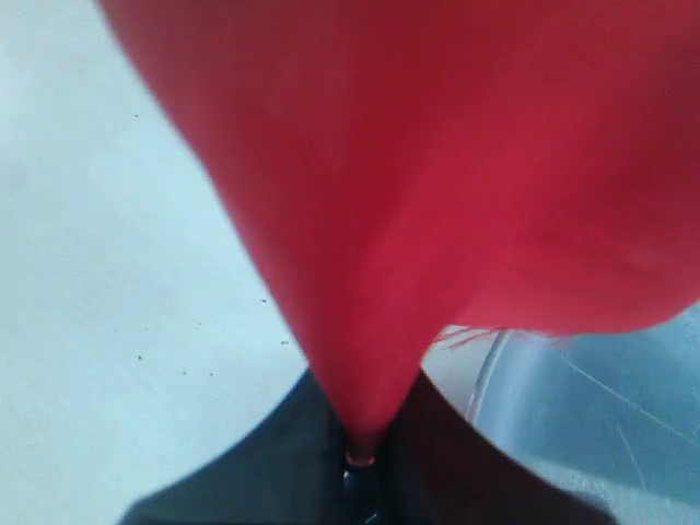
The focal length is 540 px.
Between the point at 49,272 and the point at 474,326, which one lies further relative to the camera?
the point at 49,272

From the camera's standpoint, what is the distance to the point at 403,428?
79 mm

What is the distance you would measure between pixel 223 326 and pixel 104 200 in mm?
97

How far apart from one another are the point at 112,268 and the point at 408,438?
19.7 cm

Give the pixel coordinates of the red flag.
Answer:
[438, 164]

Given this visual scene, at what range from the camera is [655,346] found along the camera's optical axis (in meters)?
0.20

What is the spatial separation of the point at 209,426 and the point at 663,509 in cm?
15.1

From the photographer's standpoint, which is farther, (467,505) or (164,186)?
(164,186)

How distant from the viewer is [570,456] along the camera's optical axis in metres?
0.18

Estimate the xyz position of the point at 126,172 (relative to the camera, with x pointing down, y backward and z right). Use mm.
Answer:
(-35, -273, -112)

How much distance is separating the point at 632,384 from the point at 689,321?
33 mm

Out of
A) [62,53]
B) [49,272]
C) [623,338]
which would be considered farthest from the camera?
[62,53]

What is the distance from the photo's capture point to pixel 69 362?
0.21 meters

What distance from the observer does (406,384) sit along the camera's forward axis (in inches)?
3.71

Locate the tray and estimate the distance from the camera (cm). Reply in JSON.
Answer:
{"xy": [596, 420], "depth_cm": 18.5}

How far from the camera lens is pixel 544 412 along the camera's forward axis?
0.18 meters

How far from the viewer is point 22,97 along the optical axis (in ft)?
1.02

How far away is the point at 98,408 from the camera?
0.657 ft

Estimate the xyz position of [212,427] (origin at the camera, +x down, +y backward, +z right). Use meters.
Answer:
(0.067, -0.194, -0.049)
